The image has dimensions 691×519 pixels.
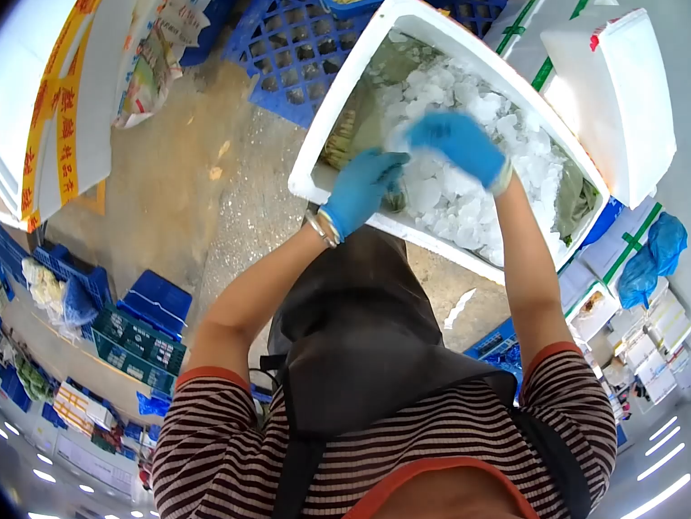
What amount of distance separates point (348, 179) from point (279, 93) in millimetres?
786

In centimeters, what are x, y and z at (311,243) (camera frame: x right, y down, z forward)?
(-4.6, -2.1, 36.8)

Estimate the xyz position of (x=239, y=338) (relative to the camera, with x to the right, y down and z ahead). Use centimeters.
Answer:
(-13.5, 10.0, 32.7)

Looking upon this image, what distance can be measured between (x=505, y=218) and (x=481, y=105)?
0.246 m

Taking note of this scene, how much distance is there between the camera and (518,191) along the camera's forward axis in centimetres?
28.1

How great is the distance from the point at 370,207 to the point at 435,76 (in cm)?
29.8

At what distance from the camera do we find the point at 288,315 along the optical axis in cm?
51.1

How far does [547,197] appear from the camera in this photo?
480mm

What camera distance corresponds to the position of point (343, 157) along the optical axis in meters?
0.538

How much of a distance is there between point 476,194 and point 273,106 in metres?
0.829

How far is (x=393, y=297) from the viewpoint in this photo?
1.831 feet

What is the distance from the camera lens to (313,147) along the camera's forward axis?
0.413 metres

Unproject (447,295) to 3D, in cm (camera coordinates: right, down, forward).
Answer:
(65.6, 23.2, 170.4)

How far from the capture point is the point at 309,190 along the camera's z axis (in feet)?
1.505

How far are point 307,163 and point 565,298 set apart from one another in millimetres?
1404

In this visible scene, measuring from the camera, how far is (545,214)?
1.617ft

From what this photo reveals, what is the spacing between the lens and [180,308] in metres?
1.544

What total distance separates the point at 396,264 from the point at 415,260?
0.911m
